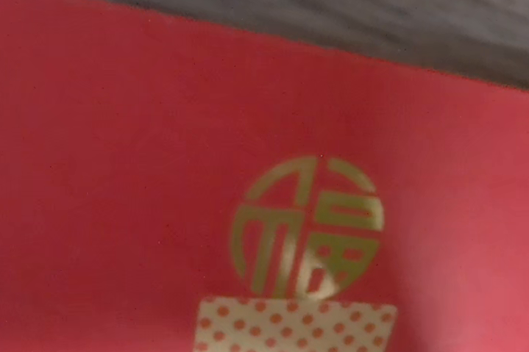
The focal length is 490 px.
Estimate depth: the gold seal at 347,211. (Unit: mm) 78 mm
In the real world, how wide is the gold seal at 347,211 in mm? 25 mm
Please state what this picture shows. The picture shows a close view of a flat red item bearing a round gold Chinese character, with a cream, orange-dotted piece below it and a grey surface behind.
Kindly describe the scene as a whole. A smooth red item fills most of the view and carries a shiny gold emblem in the form of a round Chinese character. A cream piece with orange dots appears directly beneath the emblem at the bottom edge. A streaked grey surface is visible along the top right.
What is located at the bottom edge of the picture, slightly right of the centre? It is a pale cream piece of material with orange polka dots.
